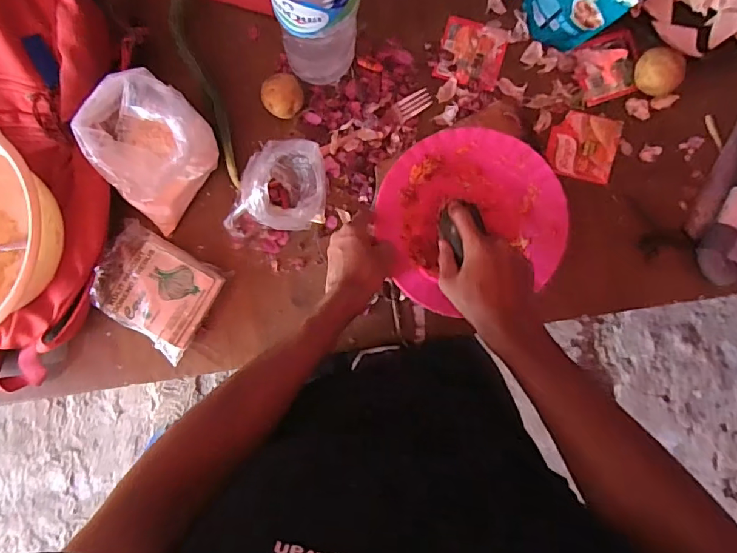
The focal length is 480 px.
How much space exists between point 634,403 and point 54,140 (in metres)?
1.51

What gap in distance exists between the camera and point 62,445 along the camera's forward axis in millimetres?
1343

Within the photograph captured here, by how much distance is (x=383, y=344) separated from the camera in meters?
0.64

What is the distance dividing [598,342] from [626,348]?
7.2cm

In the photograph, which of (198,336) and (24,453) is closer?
(198,336)

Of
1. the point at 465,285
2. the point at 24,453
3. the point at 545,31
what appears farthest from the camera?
the point at 24,453

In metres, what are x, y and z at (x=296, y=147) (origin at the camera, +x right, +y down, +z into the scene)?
(-0.083, -0.146, 0.529)

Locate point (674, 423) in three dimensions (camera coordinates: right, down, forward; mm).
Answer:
(819, 393, 1464)

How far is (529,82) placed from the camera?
2.057ft

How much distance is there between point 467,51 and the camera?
61.8 centimetres

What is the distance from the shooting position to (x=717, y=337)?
1.48 metres

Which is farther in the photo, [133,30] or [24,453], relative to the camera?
[24,453]

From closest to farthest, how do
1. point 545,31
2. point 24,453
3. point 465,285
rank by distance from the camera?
1. point 465,285
2. point 545,31
3. point 24,453

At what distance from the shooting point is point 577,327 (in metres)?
1.44

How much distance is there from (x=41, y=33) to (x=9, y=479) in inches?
54.07

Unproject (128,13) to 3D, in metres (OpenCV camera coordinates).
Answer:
(-0.310, -0.341, 0.571)

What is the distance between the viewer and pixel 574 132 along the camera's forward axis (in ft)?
2.07

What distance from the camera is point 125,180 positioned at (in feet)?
1.62

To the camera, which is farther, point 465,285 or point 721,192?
point 721,192

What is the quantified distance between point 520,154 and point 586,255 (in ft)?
0.54

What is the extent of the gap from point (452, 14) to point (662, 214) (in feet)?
1.19

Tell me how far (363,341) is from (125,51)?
0.47 m

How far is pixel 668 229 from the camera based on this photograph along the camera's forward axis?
0.65 m
